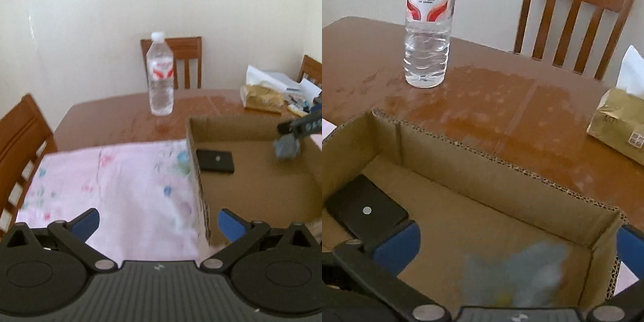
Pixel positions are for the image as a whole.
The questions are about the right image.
How much distance separates the camera from the wooden table @ (x=497, y=103)?
~41.4cm
I'd like to know which is nearer the camera: point (x=345, y=183) or the gold tissue pack @ (x=640, y=131).
point (x=345, y=183)
What depth would a depth sensor at the camera report for point (x=577, y=2)?
~91.2cm
What distance is there between the gold tissue pack @ (x=640, y=131) and point (x=345, y=183)?
~33.5cm
I'm trying to tell which is farther from the camera, point (x=425, y=285) or point (x=340, y=26).
point (x=340, y=26)
Please tell me the depth of point (x=511, y=105) as seen from the camera.
~41.4cm
Depth to point (x=620, y=180), please.
~33.9cm
